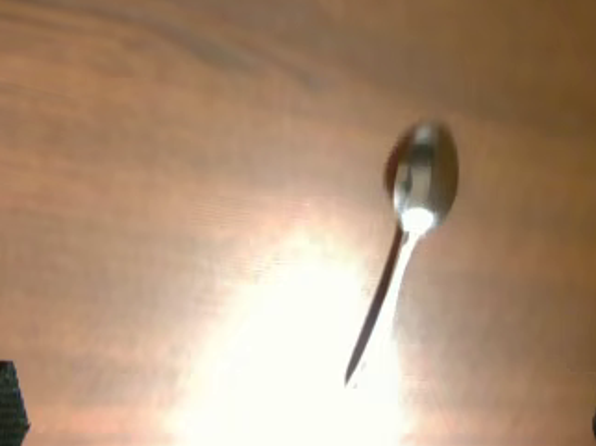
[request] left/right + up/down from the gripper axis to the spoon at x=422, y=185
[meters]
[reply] 0.069 right, 0.085 down
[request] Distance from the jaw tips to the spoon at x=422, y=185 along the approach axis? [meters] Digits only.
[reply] 0.251
